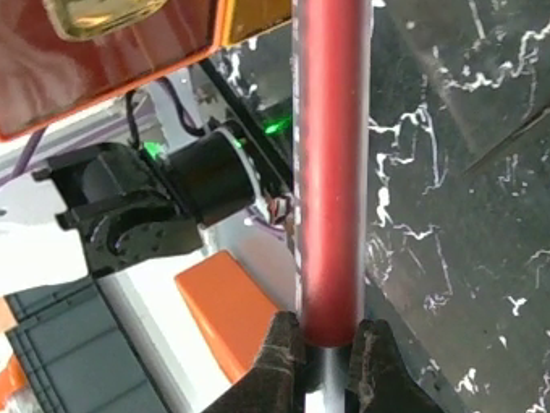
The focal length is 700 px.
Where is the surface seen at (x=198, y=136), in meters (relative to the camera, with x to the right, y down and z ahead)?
(-0.059, -0.055, 0.579)

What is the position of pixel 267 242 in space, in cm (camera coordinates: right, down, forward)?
(-0.5, 3.4, 67.5)

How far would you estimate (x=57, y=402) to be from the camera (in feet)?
7.564

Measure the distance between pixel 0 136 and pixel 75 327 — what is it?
7.757 feet

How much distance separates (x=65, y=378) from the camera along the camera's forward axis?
2.352 meters

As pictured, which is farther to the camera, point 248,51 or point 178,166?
point 178,166

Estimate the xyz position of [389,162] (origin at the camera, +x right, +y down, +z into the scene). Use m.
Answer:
(0.057, -0.021, 0.346)

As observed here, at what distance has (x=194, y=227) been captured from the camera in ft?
1.670

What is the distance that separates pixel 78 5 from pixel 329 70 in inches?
2.37

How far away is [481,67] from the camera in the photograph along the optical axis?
24.1 centimetres

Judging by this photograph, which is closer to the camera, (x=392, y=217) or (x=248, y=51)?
(x=392, y=217)

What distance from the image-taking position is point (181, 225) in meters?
0.503

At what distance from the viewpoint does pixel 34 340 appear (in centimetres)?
242.0

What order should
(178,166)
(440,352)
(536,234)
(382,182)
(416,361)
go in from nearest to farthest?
(536,234), (382,182), (440,352), (416,361), (178,166)

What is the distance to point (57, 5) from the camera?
0.144 meters

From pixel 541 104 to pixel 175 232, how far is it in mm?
328

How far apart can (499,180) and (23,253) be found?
320 mm

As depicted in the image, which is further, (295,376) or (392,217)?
(392,217)

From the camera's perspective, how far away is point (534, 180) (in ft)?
0.791

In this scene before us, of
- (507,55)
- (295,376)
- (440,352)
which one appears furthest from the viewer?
(440,352)

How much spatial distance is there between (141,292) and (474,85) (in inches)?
88.64

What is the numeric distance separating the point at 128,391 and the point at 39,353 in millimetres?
318

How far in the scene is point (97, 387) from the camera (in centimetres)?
234.4
